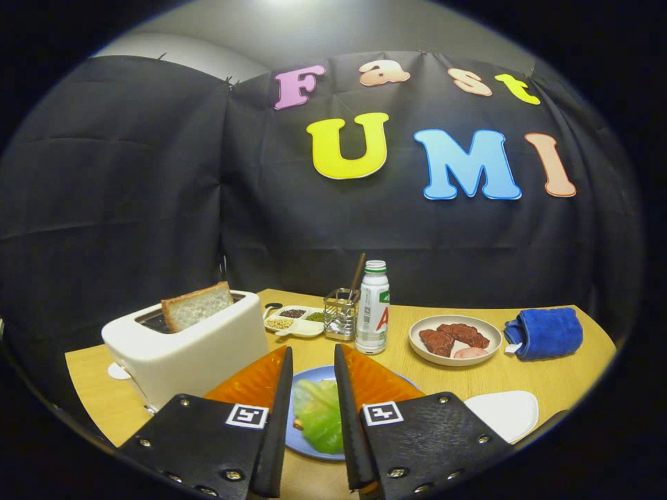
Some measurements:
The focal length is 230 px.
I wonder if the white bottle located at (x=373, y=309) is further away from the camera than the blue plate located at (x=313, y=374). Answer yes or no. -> yes
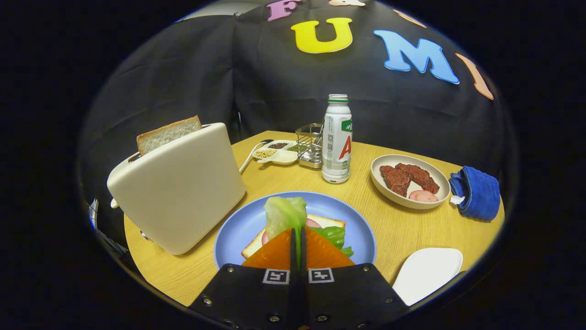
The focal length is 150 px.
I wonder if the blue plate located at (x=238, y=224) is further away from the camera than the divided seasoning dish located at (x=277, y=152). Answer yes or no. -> no
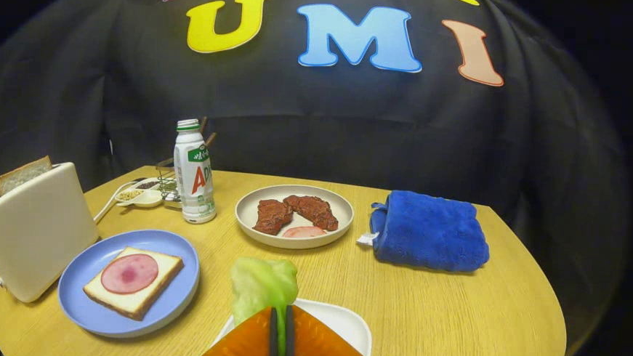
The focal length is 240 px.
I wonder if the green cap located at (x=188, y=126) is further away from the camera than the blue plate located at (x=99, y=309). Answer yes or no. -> yes
